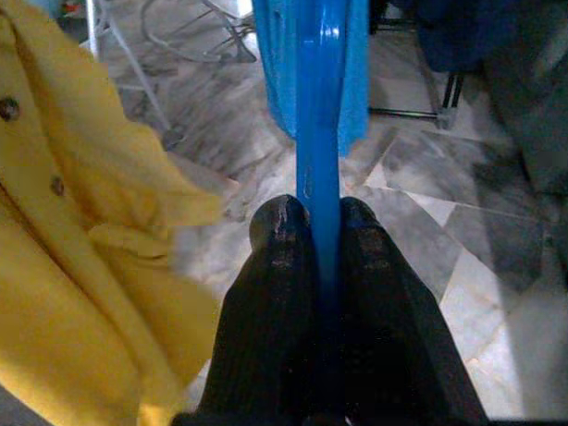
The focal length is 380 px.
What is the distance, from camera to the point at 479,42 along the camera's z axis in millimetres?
562

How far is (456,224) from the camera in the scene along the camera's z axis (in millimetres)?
940

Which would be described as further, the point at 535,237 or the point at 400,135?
the point at 400,135

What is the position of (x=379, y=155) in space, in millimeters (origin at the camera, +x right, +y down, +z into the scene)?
(287, -171, 1115)

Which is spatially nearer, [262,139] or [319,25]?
[319,25]

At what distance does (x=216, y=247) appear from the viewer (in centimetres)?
93.0

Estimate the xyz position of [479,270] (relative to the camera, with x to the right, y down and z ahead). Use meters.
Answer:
(0.452, 0.132, 0.861)

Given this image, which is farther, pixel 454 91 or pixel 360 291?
pixel 454 91

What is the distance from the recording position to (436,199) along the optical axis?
3.266 feet

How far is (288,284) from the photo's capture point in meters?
0.064

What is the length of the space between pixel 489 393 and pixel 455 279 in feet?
0.777

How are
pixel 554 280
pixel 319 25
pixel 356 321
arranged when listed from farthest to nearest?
pixel 554 280 → pixel 319 25 → pixel 356 321

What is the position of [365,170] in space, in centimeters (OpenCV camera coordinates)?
(23.7, -12.3, 107.7)

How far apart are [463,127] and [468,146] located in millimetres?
90

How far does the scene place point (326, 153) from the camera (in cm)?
8.7

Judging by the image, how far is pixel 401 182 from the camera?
40.97 inches

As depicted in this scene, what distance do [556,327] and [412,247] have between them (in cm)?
32.6

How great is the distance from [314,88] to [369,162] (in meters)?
1.046

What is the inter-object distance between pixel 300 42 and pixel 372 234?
0.167 ft

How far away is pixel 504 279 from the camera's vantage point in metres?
0.845

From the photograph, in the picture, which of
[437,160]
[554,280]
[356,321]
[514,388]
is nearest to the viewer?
[356,321]

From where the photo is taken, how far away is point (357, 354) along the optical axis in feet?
0.207

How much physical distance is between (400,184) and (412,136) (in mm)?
222
